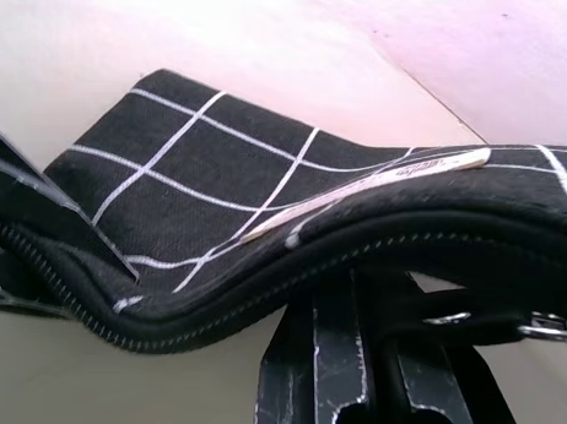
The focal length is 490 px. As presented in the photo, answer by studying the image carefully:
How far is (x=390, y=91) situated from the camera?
20.1 centimetres

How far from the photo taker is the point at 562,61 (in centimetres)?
21.6

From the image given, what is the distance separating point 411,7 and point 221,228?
0.17m

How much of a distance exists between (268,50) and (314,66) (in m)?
0.02

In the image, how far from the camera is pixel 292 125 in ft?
0.53

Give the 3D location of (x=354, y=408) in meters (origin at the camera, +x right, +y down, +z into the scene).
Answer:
(0.008, 0.023, 0.055)

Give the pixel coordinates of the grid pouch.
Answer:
(293, 199)

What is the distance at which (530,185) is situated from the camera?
0.06 meters

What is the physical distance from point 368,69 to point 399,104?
0.075 ft

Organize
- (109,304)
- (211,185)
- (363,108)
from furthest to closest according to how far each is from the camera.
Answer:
(363,108) → (211,185) → (109,304)

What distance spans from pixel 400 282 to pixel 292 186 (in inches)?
2.78

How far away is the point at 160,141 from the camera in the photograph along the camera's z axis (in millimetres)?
146

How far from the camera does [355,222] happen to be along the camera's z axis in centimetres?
6.5

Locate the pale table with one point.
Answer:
(111, 21)

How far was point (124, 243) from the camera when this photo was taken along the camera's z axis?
11.6cm

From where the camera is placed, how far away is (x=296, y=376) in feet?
0.20

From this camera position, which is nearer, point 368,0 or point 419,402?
point 419,402

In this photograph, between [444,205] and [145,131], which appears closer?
[444,205]

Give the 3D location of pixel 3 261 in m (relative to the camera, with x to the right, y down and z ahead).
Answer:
(-0.053, 0.009, 0.094)
